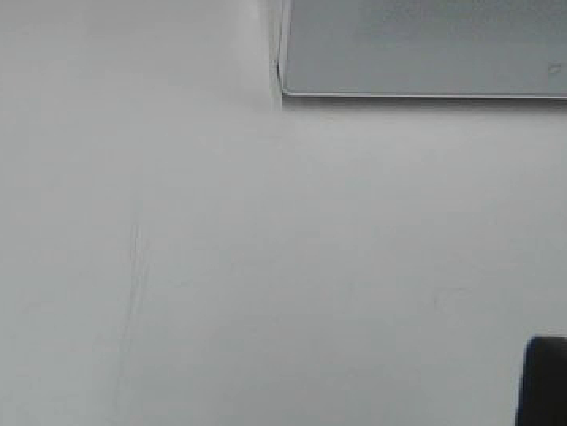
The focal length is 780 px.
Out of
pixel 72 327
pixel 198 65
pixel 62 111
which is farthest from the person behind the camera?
pixel 198 65

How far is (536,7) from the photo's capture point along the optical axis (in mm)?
488

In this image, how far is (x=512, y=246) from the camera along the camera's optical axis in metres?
0.47

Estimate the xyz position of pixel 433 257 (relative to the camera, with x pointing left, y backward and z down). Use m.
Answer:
(-0.086, -0.462, 0.026)

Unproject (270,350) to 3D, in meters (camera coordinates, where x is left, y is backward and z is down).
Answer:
(0.007, -0.414, 0.073)

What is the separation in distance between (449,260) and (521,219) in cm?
5.8

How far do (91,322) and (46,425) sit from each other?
0.202ft

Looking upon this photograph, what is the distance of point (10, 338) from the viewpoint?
408 millimetres

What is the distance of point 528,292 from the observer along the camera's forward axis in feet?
1.48

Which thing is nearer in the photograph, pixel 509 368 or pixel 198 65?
pixel 509 368

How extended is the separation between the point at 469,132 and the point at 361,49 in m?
0.09

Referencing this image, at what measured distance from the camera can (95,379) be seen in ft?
1.30

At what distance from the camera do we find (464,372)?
414mm

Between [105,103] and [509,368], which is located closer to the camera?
[509,368]

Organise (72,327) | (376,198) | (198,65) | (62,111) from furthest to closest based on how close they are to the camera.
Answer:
(198,65)
(62,111)
(376,198)
(72,327)

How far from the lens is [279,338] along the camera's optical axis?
16.53 inches

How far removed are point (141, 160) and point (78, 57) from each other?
0.386 feet

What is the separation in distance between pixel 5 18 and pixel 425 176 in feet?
1.11

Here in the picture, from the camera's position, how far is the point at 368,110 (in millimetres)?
542

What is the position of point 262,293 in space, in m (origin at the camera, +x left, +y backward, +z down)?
(0.012, -0.438, 0.045)

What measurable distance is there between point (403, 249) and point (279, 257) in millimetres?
73

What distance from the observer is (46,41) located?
57.3cm

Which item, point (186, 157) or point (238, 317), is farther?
point (186, 157)
